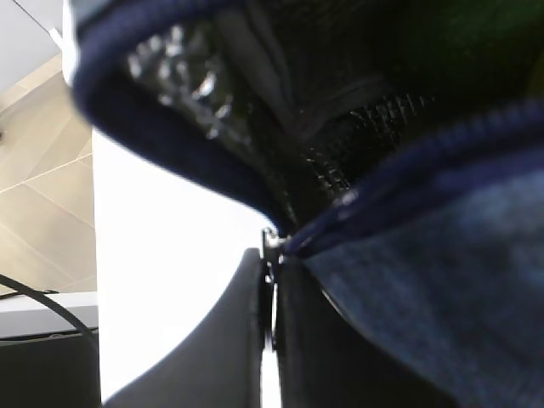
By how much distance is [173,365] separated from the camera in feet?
0.22

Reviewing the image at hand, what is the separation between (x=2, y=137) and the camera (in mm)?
1540

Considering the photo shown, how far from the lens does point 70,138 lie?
1408mm

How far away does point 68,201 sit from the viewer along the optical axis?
128.2cm

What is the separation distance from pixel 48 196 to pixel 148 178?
1216 mm

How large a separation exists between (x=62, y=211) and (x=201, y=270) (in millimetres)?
1198

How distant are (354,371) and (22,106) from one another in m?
1.83

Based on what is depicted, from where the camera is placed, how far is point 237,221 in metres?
0.24

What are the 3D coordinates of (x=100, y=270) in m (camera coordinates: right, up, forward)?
(-0.106, -0.050, 0.256)

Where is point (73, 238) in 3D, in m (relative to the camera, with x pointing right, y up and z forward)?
(-0.576, -0.143, 1.208)

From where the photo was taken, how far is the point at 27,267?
1220 millimetres

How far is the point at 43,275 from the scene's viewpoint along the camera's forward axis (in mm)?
1185

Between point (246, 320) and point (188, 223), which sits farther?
point (188, 223)

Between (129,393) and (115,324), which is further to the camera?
(115,324)

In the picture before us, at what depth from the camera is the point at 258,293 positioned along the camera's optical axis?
0.09 metres

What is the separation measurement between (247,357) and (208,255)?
0.17 meters

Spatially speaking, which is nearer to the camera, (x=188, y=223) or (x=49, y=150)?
(x=188, y=223)
